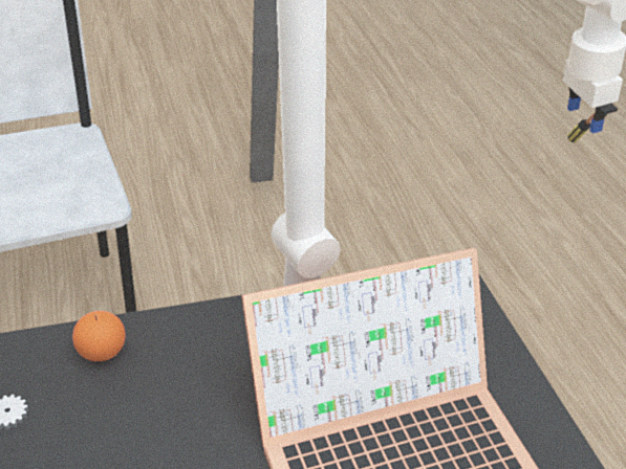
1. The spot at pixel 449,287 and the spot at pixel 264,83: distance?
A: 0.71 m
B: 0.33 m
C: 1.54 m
C
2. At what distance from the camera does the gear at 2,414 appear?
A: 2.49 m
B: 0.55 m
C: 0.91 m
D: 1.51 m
C
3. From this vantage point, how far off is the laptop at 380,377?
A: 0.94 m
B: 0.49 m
A
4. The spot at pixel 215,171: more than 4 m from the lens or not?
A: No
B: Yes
A
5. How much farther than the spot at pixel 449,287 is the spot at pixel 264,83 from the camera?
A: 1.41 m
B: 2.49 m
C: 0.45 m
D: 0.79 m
A
